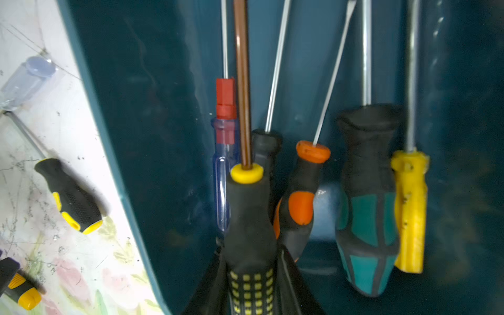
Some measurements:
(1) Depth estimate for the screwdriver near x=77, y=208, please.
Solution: 173 mm.
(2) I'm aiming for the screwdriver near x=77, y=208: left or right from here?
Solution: Left.
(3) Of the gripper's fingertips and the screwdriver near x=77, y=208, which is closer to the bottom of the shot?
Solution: The gripper's fingertips.
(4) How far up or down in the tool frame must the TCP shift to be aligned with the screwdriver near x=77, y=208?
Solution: Down: 33 mm.
